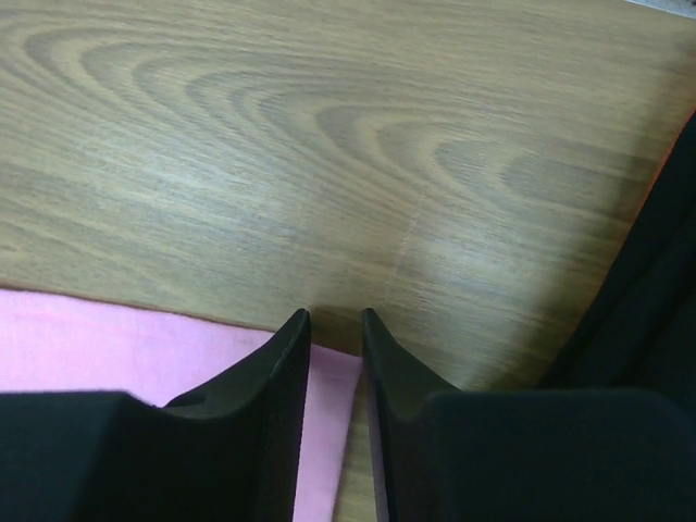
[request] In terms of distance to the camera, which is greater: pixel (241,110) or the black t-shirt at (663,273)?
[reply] Pixel (241,110).
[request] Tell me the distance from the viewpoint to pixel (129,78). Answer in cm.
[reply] Approx. 14.9 centimetres.
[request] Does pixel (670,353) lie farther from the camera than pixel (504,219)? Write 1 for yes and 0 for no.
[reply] 0
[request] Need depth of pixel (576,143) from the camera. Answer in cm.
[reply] Approx. 13.9 centimetres.
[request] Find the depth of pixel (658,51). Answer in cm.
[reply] Approx. 13.4 centimetres.
